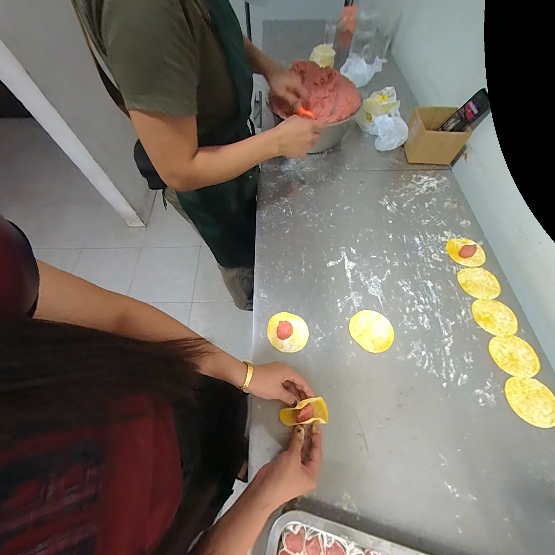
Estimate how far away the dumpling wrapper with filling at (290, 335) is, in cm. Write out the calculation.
Edge pixels: (266, 332), (309, 332)
Real span ~ 9.1 cm
Span in pixels = 309 - 266 = 43 px
Focal length ~ 240 px
Depth = focal length * real span / span in pixels = 240 * 9.1 / 43 = 50.8 cm
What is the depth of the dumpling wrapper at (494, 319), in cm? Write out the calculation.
Edge pixels: (472, 317), (516, 317)
Real span ~ 9.6 cm
Span in pixels = 516 - 472 = 44 px
Depth = focal length * real span / span in pixels = 240 * 9.6 / 44 = 52.4 cm
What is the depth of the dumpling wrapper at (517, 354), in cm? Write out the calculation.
Edge pixels: (493, 337), (533, 377)
Real span ~ 11.7 cm
Span in pixels = sqrt((533 - 493)**2 + (377 - 337)**2) = 57 px
Depth = focal length * real span / span in pixels = 240 * 11.7 / 57 = 49.3 cm
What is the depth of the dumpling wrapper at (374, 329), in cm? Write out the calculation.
Edge pixels: (348, 331), (394, 332)
Real span ~ 9.9 cm
Span in pixels = sqrt((394 - 348)**2 + (332 - 331)**2) = 46 px
Depth = focal length * real span / span in pixels = 240 * 9.9 / 46 = 51.7 cm
